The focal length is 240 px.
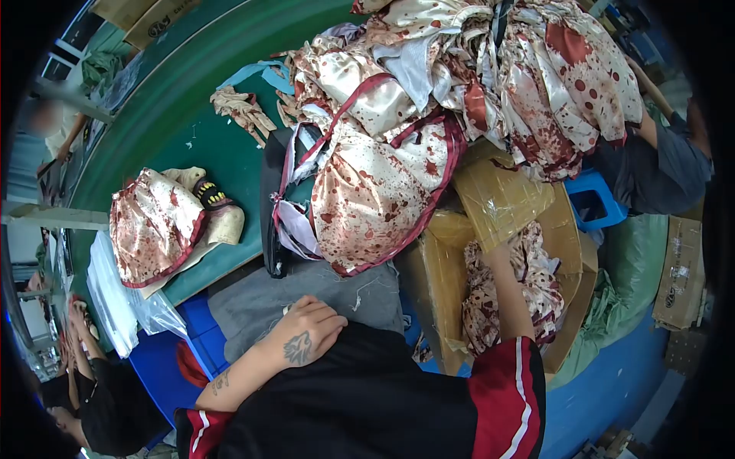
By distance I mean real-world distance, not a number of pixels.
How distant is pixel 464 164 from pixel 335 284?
1.352 feet

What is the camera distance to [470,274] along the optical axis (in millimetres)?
734

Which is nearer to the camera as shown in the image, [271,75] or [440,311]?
[271,75]

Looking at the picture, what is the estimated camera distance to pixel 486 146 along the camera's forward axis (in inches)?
21.17

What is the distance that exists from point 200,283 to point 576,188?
4.182 feet

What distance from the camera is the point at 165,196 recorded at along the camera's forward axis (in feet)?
0.879

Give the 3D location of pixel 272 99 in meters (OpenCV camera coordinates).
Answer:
(-0.160, -0.244, 0.351)

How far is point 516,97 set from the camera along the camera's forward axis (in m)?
0.210

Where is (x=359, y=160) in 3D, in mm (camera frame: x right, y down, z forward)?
(-2, -95, 289)

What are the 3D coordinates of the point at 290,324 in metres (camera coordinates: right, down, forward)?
(-0.099, 0.125, 0.304)

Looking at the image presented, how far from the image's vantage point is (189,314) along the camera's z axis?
0.467 m

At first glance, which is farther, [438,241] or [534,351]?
[438,241]

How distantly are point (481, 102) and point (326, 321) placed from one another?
38.1 cm

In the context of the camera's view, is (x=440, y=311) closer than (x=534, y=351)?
No

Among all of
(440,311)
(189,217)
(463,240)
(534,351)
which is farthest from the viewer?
(463,240)

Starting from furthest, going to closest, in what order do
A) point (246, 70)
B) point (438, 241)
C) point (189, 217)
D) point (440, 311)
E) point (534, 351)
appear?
point (438, 241), point (440, 311), point (246, 70), point (534, 351), point (189, 217)

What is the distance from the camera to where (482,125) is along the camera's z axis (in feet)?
0.951

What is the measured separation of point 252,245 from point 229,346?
0.267 meters

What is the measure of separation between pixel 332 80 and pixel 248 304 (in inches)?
17.65

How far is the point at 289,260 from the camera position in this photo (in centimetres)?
44.0

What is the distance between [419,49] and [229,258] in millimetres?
422

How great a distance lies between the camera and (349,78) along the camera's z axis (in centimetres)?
25.2

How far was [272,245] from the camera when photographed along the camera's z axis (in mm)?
346
